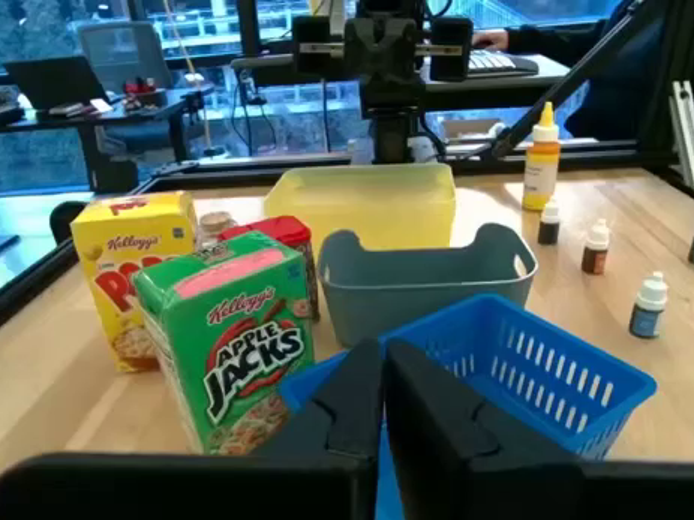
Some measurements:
Would the green box located at (225, 304) be on the left or right hand side of a person facing the camera head-on?
right

If the goal is to get the green box located at (225, 304) nearer the photo's vertical midline, should I tap its right or left side?
left

